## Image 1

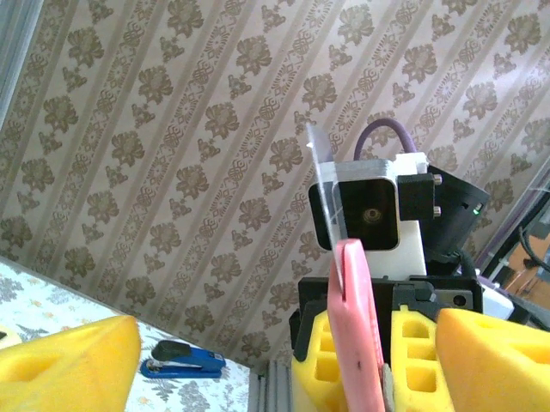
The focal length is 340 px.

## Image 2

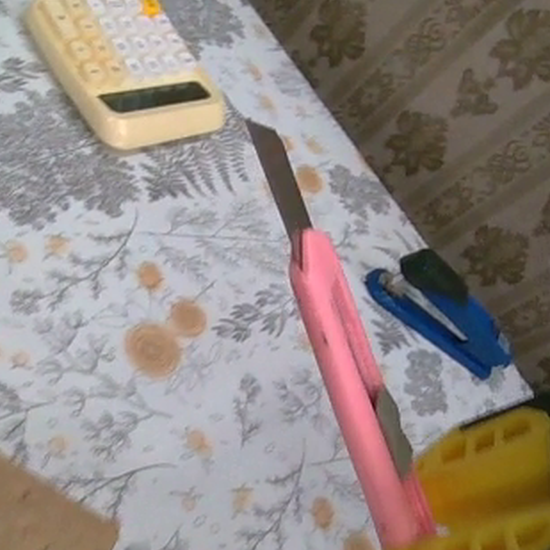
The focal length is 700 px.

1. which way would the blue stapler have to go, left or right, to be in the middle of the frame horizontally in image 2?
Left
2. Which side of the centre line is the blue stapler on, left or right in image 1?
Left
